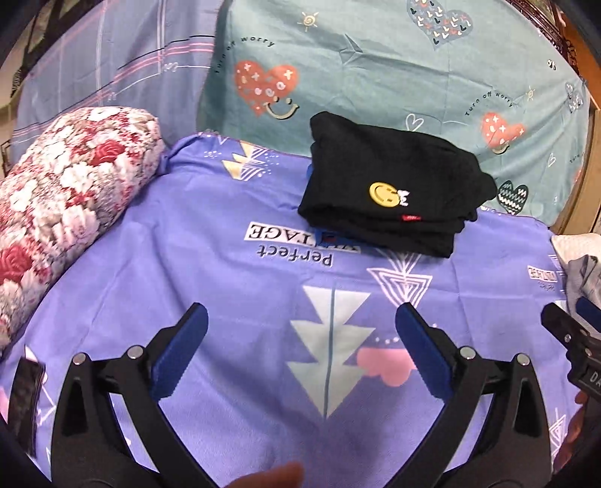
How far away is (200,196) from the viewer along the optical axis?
1.190 feet

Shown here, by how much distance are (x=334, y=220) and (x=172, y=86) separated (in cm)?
59.7

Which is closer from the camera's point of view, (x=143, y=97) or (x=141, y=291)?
(x=141, y=291)

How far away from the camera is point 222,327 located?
210mm

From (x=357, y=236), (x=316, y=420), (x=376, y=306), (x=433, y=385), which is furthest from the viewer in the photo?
(x=357, y=236)

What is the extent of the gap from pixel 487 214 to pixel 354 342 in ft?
1.59

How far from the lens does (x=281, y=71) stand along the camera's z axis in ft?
1.49

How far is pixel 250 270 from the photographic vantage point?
0.897ft

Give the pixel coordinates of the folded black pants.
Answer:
(390, 191)

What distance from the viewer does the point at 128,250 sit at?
26.2 cm

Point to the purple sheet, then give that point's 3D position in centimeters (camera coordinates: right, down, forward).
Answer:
[225,300], at (-8.1, 6.5, 23.6)

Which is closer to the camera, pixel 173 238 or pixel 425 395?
pixel 425 395

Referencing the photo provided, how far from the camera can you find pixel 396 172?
0.32 m

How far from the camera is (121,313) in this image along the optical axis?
0.19 m

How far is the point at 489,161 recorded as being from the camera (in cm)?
45.9

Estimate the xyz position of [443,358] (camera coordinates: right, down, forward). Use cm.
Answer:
(5.2, 4.3, 6.4)

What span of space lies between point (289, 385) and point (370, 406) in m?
0.08

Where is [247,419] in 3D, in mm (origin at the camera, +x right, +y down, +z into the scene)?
(-43, 147, 144)

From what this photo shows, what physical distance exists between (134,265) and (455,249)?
50.0cm
